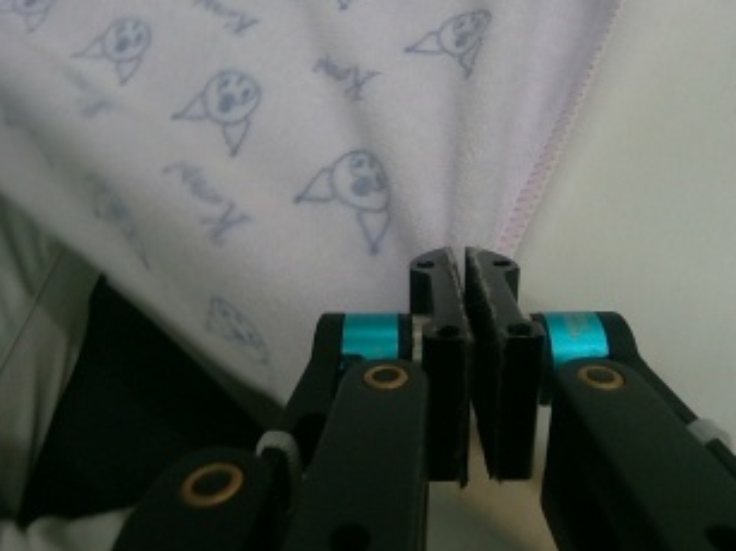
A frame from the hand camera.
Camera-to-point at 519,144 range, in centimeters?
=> 12.6 cm.
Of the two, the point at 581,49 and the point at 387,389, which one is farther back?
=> The point at 581,49, I'd say.
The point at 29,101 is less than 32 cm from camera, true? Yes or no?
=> yes
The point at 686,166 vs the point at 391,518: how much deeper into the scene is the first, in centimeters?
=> by 7.8 cm
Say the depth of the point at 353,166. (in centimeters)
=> 13.4 cm or so.
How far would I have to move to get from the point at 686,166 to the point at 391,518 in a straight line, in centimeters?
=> Somewhere around 12.2 cm.
